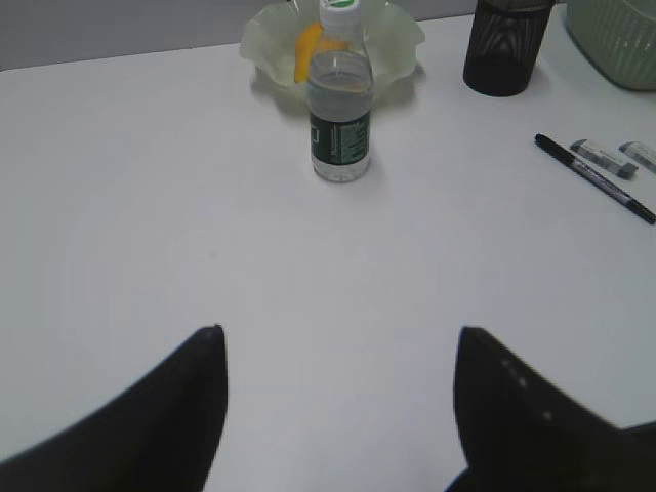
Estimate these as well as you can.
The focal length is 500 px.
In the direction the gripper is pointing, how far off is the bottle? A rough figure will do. 34 cm
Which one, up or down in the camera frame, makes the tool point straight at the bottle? up
